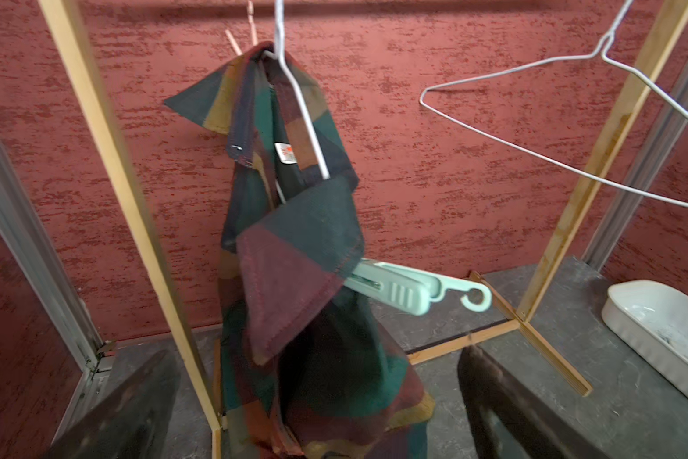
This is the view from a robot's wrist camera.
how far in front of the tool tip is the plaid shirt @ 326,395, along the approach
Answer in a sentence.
Along where the gripper points, the separation between its tips and the plaid shirt @ 326,395 is 5.1 centimetres.

